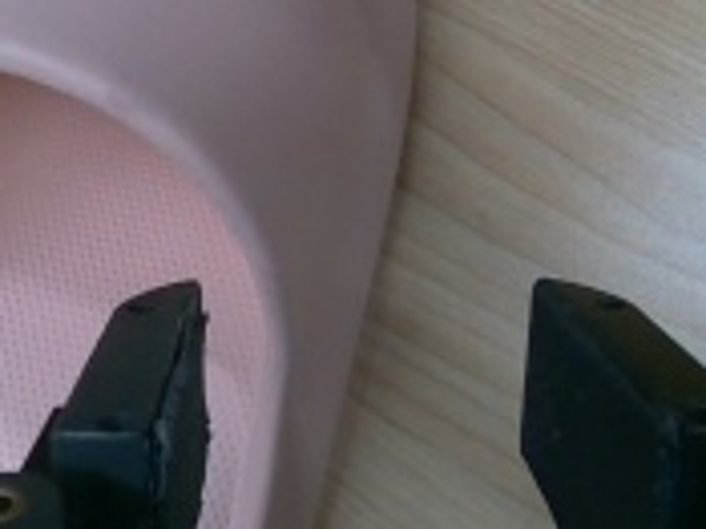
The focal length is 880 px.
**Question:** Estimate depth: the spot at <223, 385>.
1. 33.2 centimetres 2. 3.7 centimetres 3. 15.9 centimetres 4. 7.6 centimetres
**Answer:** 3.

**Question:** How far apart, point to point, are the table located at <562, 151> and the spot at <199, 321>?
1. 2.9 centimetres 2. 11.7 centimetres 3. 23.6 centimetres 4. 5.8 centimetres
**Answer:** 2.

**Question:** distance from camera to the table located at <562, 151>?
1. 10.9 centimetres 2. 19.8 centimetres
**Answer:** 2.

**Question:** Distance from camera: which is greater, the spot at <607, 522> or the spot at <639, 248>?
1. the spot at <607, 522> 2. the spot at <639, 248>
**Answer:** 2.

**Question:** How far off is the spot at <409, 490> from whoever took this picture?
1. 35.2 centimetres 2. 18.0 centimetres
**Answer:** 2.

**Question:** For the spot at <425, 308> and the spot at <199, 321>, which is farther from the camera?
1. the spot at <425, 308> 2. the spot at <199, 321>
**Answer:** 1.

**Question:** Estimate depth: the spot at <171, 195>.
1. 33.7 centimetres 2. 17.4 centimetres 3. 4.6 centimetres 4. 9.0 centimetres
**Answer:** 2.

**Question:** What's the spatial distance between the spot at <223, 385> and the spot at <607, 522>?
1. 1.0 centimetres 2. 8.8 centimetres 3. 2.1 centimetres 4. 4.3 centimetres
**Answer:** 2.

